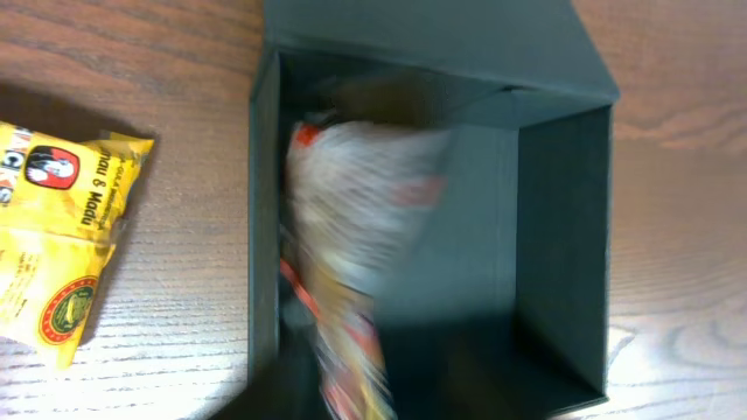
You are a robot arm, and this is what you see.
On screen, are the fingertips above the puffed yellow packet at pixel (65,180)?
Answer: No
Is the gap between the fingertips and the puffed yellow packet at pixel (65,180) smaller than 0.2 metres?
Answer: Yes
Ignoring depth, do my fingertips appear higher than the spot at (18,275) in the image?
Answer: No
